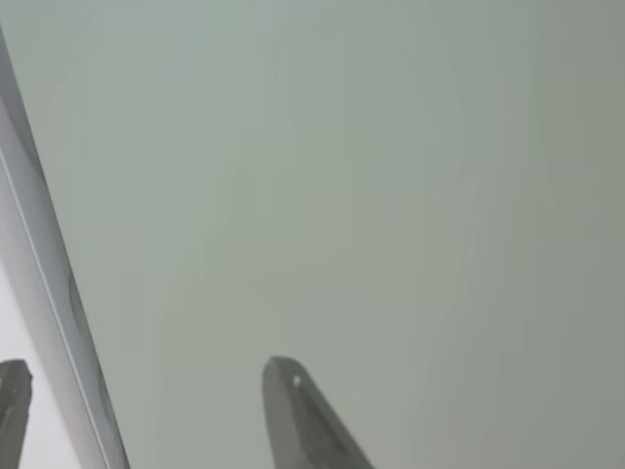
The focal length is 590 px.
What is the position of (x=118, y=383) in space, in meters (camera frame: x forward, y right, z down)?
(0.375, -0.129, 0.101)

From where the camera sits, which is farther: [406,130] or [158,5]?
[406,130]

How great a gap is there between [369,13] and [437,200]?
110 millimetres

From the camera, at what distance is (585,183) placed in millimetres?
380

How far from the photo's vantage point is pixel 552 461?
0.496 m

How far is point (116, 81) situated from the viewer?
0.291 meters

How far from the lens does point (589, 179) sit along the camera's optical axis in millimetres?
379

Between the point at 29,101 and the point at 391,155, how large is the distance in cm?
19.2

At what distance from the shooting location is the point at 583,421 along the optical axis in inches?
18.89

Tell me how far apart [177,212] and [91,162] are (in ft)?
0.183

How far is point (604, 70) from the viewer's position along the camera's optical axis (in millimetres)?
351

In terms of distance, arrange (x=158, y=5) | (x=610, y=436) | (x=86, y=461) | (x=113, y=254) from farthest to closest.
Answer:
1. (x=610, y=436)
2. (x=86, y=461)
3. (x=113, y=254)
4. (x=158, y=5)

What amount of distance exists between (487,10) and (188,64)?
142 millimetres

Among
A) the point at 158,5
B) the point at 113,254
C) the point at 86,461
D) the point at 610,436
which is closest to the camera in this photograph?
the point at 158,5

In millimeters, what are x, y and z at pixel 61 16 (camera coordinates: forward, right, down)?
(272, -116, -104)

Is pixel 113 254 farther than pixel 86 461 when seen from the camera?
No

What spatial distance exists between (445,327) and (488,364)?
0.049 metres

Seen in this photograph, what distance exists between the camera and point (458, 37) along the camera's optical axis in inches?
12.77

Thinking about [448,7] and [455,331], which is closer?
[448,7]

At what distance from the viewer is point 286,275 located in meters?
0.364

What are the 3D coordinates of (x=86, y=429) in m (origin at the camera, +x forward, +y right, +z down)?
(0.386, -0.159, 0.140)

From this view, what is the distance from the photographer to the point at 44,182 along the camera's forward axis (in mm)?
324

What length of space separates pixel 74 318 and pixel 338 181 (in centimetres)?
18.4
